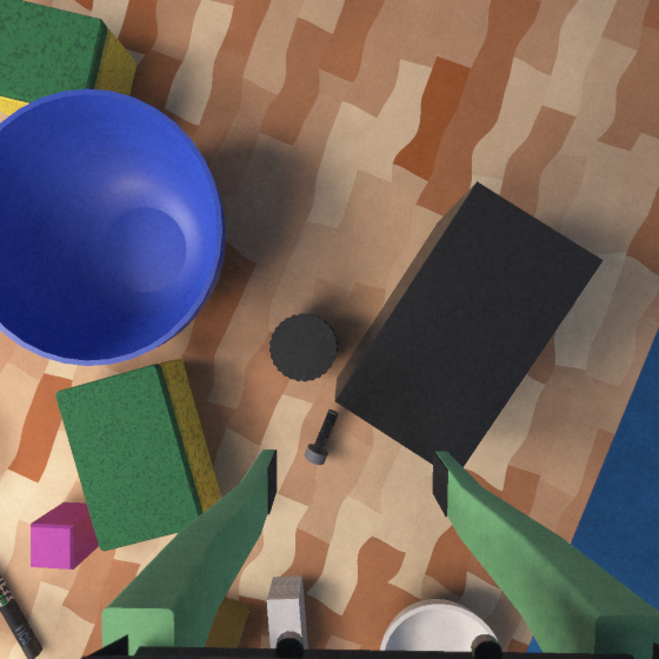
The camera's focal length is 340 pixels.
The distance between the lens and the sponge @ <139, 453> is 21 centimeters.
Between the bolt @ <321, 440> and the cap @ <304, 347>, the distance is 7 centimeters.
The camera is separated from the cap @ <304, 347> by 21 centimeters.
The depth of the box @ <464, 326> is 17 centimeters.
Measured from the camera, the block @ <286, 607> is 23 centimeters away.
